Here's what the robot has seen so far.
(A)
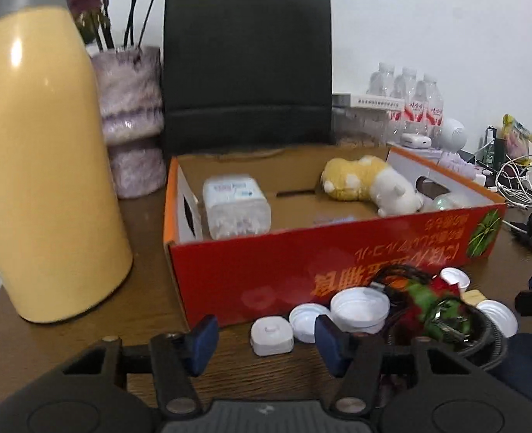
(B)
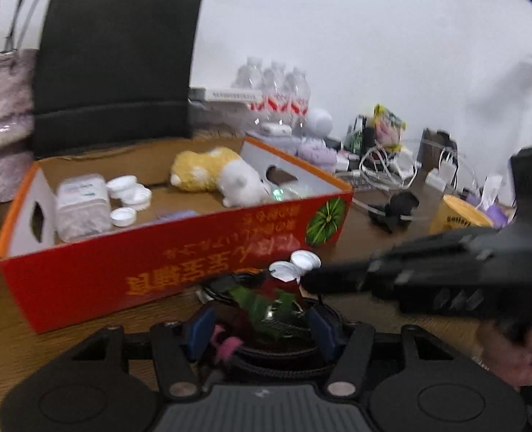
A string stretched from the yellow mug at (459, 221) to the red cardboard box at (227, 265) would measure 29.7 cm.
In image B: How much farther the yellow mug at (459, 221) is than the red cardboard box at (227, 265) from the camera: 7.3 cm.
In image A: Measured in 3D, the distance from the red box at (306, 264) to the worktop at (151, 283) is 13.5 cm.
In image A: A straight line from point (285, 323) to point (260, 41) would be 37.1 cm long.
